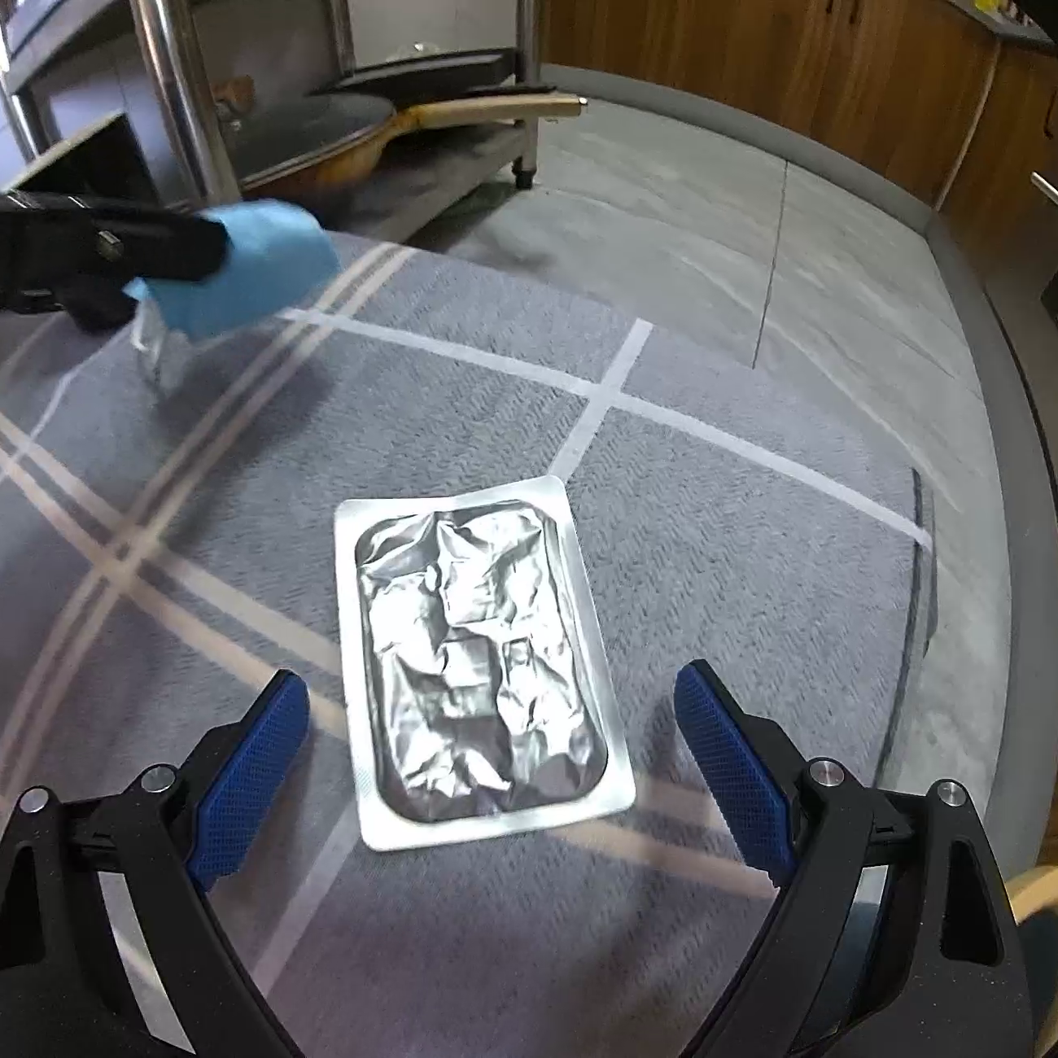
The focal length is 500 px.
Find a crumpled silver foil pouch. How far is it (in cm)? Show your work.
Pixel: (482, 666)
Endpoints: (343, 679), (603, 648)
Apparent size = √((603 − 343)² + (679 − 648)²) = 262 px
Physical size ≈ 6.8 cm
Distance = focal length × physical size / apparent size = 500 × 6.8 / 262 = 13.0 cm
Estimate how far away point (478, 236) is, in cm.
59.1
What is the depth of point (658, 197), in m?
0.670
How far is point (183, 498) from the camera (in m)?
0.153
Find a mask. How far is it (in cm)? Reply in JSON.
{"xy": [266, 260], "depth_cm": 11.2}
